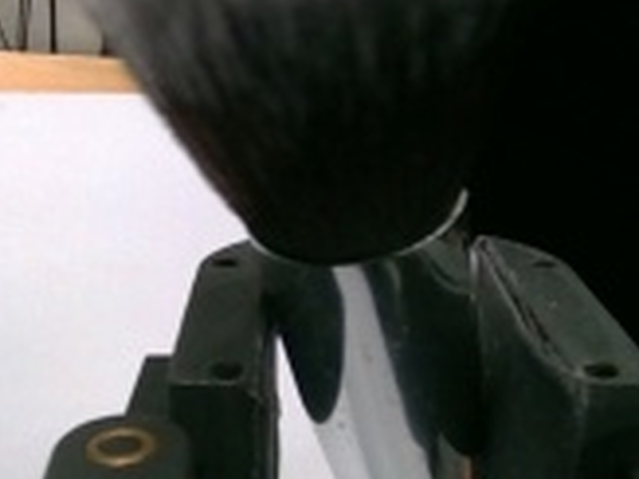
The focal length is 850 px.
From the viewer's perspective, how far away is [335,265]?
84 mm

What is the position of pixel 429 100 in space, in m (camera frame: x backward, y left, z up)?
(-0.072, -0.009, 0.012)

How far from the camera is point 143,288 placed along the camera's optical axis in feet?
1.146

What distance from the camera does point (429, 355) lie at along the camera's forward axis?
8.9 cm

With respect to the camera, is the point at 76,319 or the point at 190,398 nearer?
the point at 190,398

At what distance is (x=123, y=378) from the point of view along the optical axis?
0.973 ft

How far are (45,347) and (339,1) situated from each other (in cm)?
25.4

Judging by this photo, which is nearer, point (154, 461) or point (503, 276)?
point (154, 461)

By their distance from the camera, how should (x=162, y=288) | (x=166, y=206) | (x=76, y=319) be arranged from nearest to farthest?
(x=76, y=319) → (x=162, y=288) → (x=166, y=206)

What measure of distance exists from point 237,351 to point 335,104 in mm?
26

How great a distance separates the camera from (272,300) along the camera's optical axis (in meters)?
0.092

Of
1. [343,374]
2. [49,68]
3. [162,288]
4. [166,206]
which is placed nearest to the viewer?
[343,374]

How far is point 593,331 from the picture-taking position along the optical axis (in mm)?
84

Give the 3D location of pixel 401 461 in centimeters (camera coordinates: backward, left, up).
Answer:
(-9.4, -0.9, -2.5)

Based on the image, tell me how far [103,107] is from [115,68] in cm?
12.5

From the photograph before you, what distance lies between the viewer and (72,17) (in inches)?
71.62

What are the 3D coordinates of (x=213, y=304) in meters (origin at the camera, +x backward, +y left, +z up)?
(-0.091, 0.011, -0.007)

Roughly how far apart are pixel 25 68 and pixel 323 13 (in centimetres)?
51.6

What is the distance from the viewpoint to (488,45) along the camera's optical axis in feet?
0.233

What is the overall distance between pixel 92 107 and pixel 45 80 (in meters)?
0.072

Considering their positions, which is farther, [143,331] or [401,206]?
[143,331]

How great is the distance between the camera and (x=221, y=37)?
6.8 centimetres
